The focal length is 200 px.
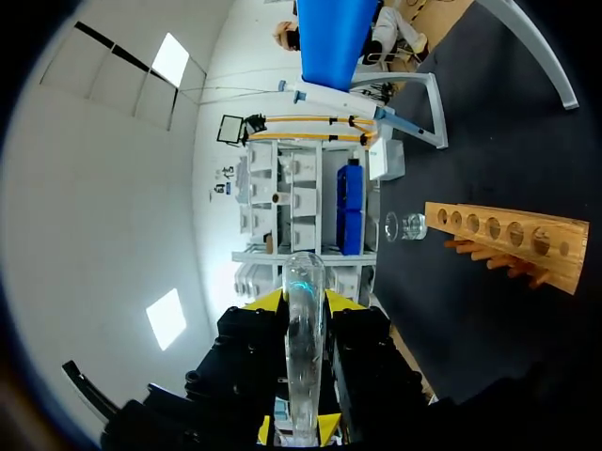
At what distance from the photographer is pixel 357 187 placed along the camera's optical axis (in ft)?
5.725

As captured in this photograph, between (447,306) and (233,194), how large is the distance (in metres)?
2.480

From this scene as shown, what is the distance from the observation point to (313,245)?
6.319 feet

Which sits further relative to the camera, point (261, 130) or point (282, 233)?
point (282, 233)

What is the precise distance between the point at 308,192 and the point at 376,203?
79.9 centimetres

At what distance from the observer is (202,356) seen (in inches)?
89.66

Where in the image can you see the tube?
[303,339]

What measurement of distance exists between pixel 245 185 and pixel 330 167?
42.27 inches

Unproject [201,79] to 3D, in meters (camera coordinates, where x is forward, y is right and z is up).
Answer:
(2.106, -1.533, 2.084)

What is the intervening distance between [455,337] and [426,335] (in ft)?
0.350

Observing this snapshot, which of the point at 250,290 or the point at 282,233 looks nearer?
the point at 250,290

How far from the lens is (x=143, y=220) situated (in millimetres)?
1489

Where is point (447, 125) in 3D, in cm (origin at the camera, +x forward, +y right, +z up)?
(26.7, 26.4, 17.4)

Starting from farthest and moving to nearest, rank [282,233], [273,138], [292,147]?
[282,233] > [292,147] > [273,138]

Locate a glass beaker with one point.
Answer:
[406,226]

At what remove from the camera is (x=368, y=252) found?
199.1 cm

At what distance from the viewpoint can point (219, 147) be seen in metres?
2.329

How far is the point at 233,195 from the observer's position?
2.407m

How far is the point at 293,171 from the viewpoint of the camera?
176.9cm
